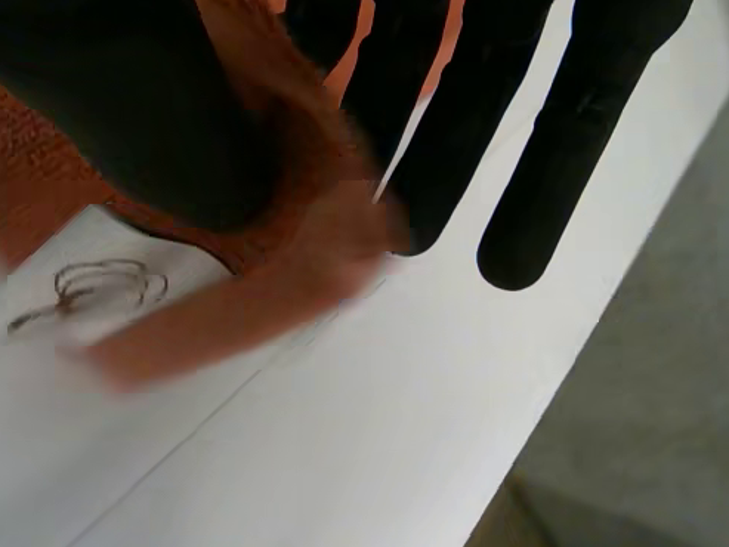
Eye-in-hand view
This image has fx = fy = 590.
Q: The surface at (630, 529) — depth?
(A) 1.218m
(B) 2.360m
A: A
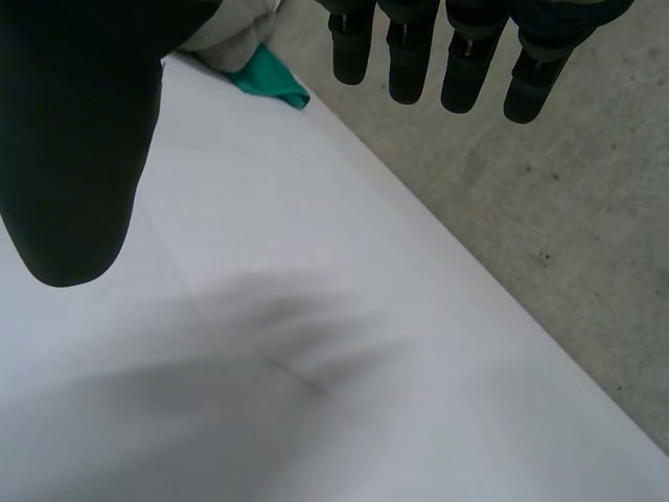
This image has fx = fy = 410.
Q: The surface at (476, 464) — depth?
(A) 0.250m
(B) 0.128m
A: A
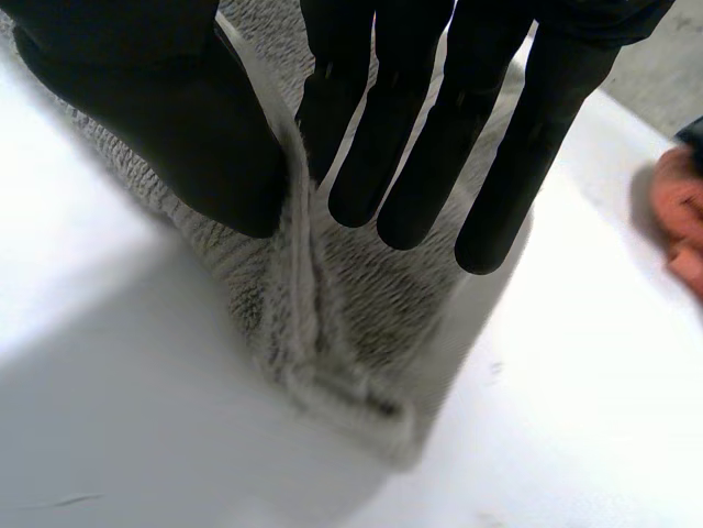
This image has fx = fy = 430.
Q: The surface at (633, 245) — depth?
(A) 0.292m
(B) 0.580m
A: A
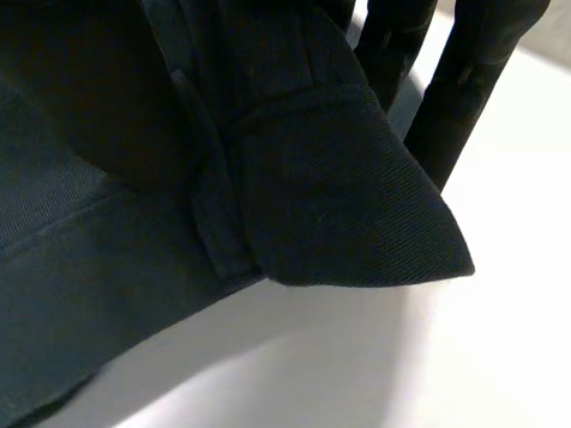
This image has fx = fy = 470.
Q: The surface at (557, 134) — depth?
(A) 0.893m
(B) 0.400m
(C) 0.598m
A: B
